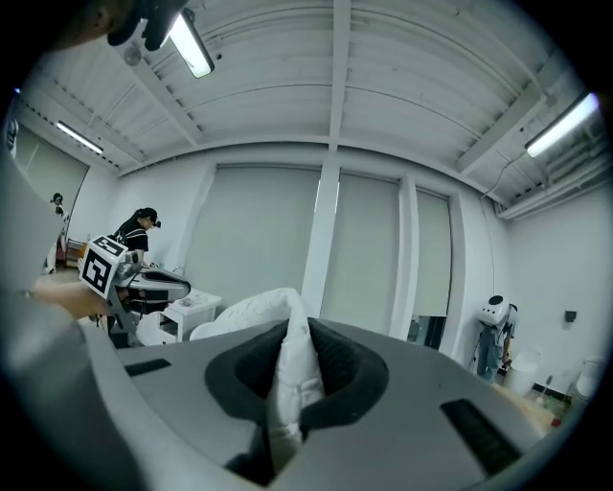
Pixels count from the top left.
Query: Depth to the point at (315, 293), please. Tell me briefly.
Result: That's 1.30 metres.
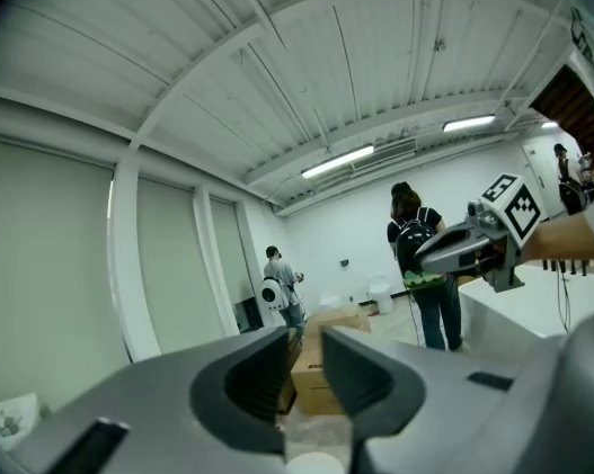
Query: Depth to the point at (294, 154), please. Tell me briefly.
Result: That's 2.37 metres.
